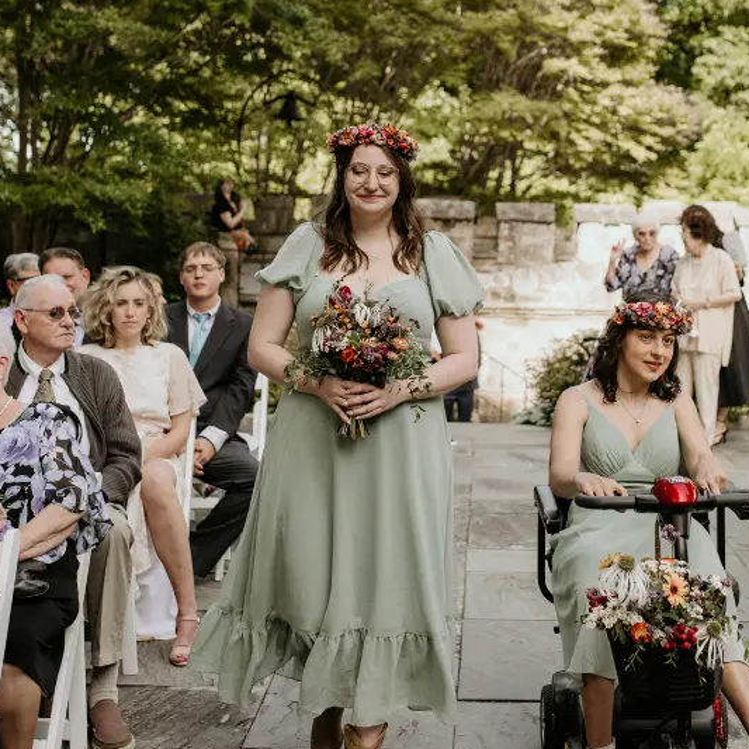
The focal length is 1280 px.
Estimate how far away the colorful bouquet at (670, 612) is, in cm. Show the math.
Edge pixels: (582, 620), (735, 620)
Real span ~ 38.2 cm
Apparent span = 735 - 582 = 153 px
Depth = focal length * real span / apparent span = 1280 * 38.2 / 153 = 319.6 cm
